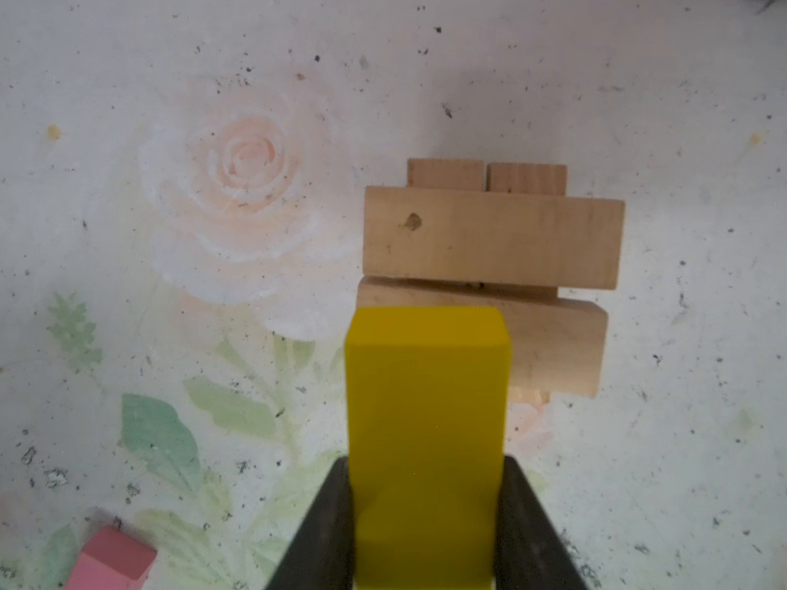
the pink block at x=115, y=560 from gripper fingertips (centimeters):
18.9
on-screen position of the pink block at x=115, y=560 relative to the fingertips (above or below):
below
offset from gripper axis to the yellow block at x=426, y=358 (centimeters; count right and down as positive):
0.1, -3.6
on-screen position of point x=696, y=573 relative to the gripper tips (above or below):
below
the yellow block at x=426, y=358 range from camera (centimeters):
7.5
